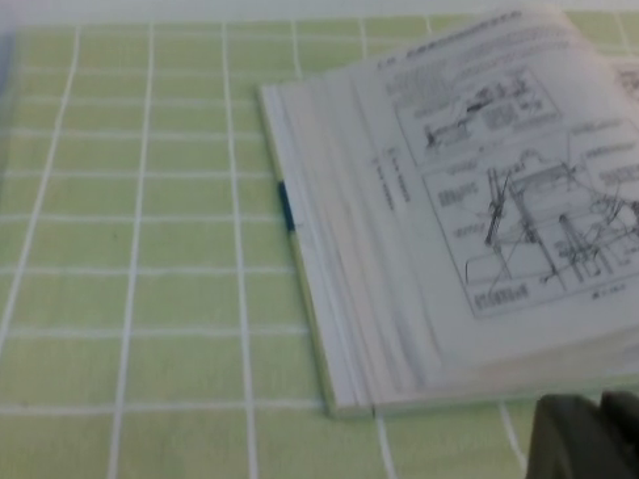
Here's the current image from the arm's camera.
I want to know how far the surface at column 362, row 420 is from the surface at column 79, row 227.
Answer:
18.2 cm.
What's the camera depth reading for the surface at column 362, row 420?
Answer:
32.6 cm.
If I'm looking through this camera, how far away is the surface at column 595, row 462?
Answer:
9.0 cm.
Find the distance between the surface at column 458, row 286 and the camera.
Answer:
35.8 cm.
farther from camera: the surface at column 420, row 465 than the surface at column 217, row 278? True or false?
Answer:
False.
